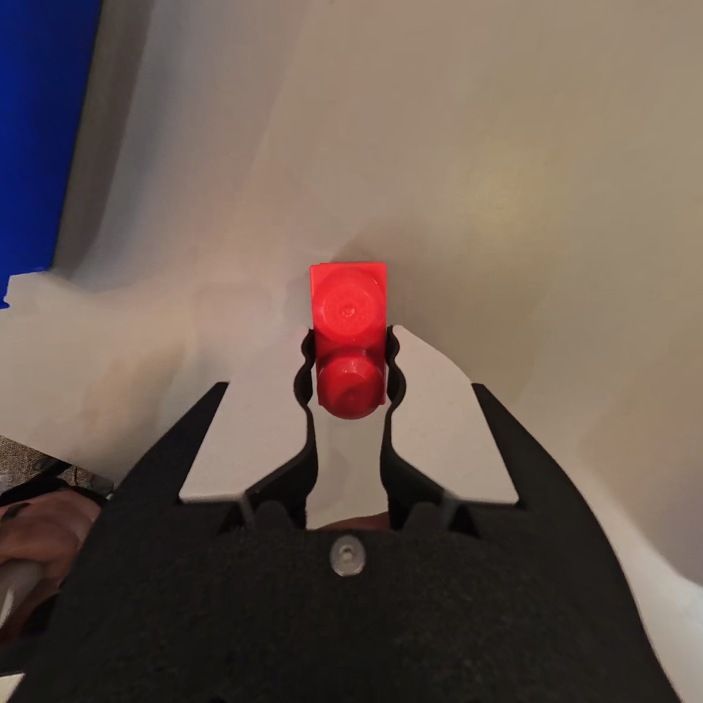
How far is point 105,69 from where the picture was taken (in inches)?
6.22

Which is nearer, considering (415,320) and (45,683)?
(45,683)

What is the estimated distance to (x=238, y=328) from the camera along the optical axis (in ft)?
0.651

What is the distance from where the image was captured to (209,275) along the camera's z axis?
0.189 m

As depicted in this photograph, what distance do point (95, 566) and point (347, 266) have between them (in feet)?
0.354

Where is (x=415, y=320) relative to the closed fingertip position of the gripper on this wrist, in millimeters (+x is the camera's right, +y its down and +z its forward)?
(42, -10, 47)

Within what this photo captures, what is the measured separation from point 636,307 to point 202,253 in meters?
0.270

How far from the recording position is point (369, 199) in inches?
6.73

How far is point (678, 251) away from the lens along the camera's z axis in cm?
17.0

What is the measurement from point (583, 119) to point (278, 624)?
0.235 m

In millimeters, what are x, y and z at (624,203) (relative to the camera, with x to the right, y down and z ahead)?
(152, -83, 164)

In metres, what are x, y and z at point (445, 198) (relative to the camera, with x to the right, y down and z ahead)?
(0.054, -0.087, 0.169)

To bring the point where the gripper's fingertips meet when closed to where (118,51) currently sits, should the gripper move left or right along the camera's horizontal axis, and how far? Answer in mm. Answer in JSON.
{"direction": "left", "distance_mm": 122}

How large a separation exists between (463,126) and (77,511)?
343mm

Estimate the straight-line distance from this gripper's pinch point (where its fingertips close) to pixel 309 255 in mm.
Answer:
68

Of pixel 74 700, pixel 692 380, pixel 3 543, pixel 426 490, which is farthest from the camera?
pixel 692 380

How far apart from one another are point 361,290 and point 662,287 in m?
0.197

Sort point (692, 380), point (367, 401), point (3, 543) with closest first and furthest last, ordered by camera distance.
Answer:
1. point (367, 401)
2. point (3, 543)
3. point (692, 380)

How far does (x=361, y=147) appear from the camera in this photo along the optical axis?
0.163 metres

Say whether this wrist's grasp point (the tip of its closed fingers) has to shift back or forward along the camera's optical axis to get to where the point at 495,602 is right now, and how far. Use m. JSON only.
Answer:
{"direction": "back", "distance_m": 0.099}

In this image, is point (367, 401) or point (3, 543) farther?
point (3, 543)

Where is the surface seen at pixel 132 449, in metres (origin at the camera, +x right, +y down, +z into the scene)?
(-0.172, 0.077, 0.232)

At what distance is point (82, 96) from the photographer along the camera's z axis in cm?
16.1

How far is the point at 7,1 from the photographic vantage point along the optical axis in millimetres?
116

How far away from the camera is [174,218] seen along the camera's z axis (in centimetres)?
17.9

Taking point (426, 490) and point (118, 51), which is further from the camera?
point (118, 51)

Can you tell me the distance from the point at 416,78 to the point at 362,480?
255 millimetres
